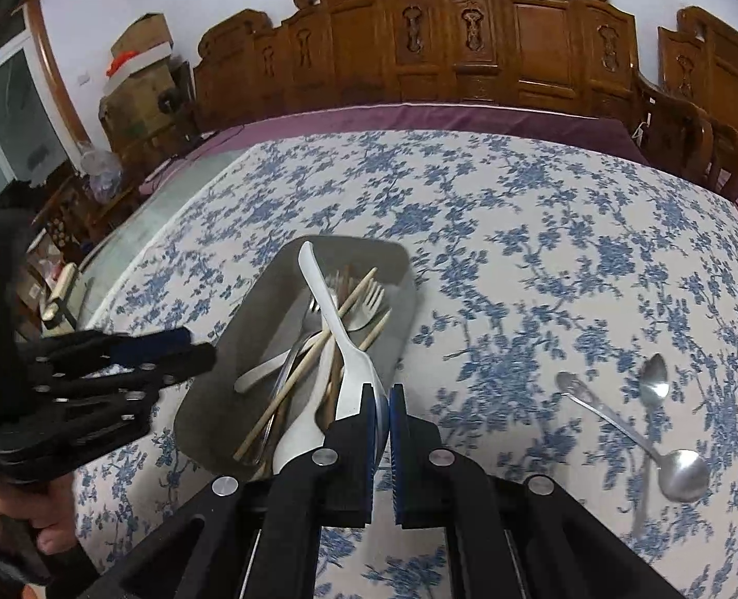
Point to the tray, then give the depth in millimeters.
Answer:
(280,288), 285 millimeters

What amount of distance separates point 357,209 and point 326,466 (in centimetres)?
35.3

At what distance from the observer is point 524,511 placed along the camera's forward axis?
5.6 cm

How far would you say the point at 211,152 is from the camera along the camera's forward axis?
1.19 m

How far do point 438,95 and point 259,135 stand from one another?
73.2 centimetres

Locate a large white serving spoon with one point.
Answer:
(332, 325)

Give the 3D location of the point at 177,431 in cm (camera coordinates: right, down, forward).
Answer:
(-13.5, 9.0, 17.9)

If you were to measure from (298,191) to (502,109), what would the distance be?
0.80 m

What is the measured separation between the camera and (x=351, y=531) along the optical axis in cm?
16.7

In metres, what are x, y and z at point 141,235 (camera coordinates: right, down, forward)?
(-0.487, -0.143, 0.548)

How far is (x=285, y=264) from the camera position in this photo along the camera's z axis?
0.28 metres

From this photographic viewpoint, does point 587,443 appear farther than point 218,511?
Yes

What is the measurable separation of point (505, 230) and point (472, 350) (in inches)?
6.02

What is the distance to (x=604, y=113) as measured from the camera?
0.72 m

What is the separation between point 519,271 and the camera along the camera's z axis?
10.78 inches

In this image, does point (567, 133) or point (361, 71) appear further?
point (361, 71)

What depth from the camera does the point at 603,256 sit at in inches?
10.39

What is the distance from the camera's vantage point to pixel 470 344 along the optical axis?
0.782 ft

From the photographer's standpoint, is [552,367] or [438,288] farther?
[438,288]
